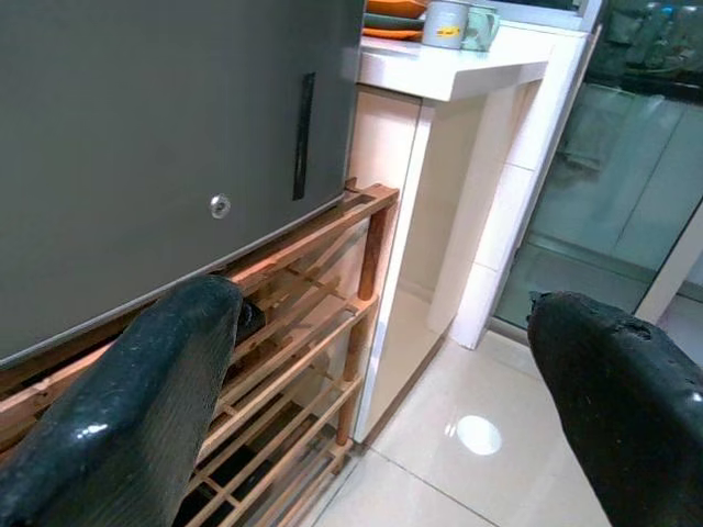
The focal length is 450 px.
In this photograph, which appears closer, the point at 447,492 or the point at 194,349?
the point at 194,349

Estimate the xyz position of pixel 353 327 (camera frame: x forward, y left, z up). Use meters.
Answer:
(0.706, -0.009, -0.113)

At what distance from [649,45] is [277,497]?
1.222 meters

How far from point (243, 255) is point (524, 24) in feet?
2.829

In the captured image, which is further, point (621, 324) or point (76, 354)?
point (76, 354)

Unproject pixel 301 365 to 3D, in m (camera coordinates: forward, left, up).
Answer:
(0.554, 0.058, -0.136)

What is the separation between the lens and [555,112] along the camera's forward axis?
3.079ft

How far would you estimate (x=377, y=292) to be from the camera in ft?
2.259

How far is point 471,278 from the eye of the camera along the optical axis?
1126 mm

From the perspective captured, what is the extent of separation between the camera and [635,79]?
39.54 inches

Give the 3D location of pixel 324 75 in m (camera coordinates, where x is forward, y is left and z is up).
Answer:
(0.402, 0.021, 0.168)

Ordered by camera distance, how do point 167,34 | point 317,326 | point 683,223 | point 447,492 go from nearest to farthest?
1. point 167,34
2. point 317,326
3. point 447,492
4. point 683,223

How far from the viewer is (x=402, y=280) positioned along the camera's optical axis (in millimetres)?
693

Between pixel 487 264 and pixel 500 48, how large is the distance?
49.4cm

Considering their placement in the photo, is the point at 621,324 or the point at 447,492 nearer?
the point at 621,324

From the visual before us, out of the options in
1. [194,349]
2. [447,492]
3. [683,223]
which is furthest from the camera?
[683,223]

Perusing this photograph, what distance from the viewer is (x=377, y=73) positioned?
53.6 cm

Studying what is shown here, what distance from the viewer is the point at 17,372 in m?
0.257

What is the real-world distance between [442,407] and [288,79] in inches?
34.02

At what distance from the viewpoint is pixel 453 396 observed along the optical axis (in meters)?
1.044

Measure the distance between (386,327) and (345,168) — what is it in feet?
1.035

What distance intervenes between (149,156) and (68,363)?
14.1 cm

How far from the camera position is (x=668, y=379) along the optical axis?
0.063 m
